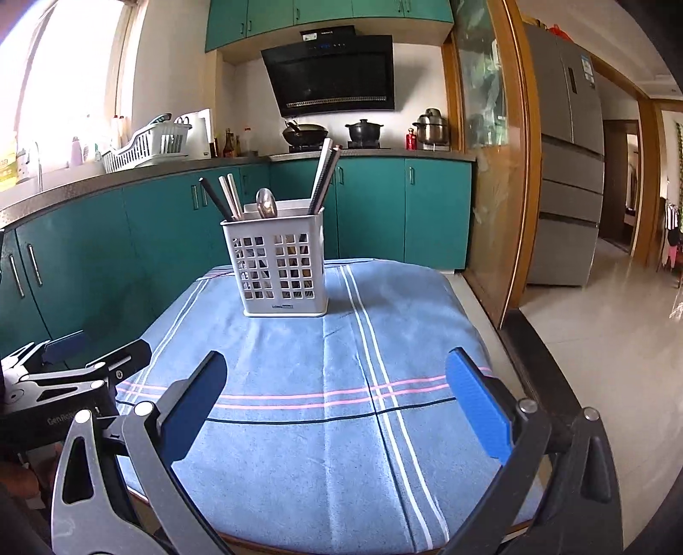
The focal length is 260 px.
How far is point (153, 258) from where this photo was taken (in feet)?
2.280

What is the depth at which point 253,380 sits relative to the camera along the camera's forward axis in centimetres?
28.4

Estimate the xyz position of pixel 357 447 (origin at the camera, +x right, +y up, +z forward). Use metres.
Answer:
(0.018, -0.153, 0.201)

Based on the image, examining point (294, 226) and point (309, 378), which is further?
point (294, 226)

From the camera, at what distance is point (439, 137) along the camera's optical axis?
1592mm

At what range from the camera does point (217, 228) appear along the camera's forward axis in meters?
1.058

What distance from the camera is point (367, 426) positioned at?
0.727 feet

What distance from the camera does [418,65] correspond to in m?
1.510

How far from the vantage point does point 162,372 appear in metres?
0.280

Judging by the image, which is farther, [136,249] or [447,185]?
[447,185]

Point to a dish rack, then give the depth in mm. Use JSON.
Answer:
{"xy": [145, 147], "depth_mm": 691}

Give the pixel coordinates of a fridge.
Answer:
[567, 162]

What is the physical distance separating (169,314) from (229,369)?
0.218 m

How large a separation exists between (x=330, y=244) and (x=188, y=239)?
97.7 centimetres

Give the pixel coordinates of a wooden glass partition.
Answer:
[491,170]

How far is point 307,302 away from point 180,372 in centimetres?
21.3

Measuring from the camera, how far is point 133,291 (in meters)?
0.611

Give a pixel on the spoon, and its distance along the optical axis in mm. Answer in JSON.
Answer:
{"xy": [267, 203], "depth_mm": 370}

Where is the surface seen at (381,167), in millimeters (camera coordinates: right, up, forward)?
(259, 644, 1445)

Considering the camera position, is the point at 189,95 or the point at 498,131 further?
the point at 189,95

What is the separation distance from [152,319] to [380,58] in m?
1.951
